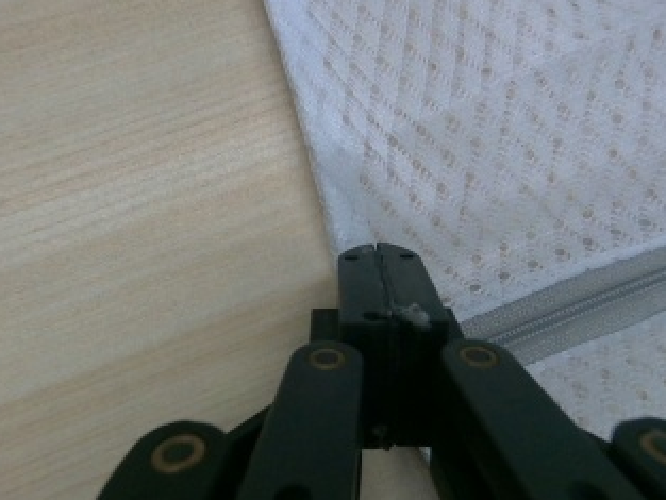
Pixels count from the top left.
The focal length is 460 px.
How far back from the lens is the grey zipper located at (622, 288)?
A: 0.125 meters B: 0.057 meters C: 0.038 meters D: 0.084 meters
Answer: A
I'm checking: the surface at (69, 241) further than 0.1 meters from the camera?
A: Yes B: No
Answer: A
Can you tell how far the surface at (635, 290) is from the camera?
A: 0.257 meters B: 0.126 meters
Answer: B
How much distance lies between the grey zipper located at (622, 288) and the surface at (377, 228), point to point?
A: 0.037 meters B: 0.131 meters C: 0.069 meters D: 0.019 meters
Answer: C
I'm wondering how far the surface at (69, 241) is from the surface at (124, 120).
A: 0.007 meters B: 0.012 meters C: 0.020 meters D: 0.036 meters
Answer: D
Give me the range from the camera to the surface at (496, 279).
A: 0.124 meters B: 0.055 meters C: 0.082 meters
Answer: A
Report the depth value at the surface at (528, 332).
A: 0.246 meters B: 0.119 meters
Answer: B
